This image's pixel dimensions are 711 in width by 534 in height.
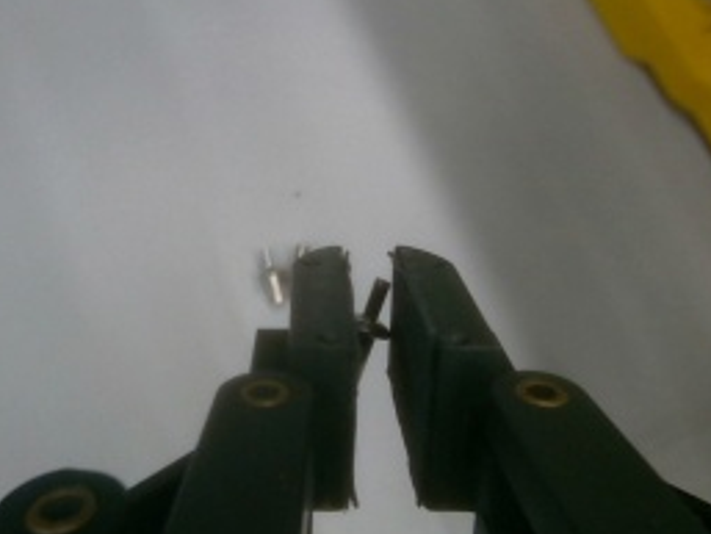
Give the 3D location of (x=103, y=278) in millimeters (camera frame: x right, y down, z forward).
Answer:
(-78, 3, 180)

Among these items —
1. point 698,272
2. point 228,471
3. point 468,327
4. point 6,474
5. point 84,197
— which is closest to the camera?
point 228,471

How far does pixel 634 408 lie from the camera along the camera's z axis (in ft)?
0.630

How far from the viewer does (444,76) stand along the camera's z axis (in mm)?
215

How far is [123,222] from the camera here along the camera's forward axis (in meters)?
0.186

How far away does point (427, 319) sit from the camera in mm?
83

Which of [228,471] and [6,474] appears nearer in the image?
[228,471]

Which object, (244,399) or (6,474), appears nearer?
(244,399)

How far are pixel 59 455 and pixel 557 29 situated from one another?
0.729 ft

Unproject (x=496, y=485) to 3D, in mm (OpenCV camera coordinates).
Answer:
(17, 26, 74)

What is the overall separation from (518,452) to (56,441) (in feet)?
0.483

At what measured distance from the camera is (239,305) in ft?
0.602

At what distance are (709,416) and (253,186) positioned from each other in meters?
0.160

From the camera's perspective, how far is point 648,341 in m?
0.199

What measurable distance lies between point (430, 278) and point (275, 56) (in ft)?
0.468

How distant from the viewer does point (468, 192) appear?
0.671 ft

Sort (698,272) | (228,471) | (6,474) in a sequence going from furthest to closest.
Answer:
1. (698,272)
2. (6,474)
3. (228,471)

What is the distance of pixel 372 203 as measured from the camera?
19.9 centimetres

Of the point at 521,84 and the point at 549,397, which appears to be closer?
the point at 549,397

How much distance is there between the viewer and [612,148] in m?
0.217

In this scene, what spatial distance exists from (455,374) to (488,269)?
12.5cm

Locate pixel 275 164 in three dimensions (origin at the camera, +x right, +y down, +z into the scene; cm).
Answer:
(-2.7, -3.4, 19.8)

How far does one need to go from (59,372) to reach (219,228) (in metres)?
0.064
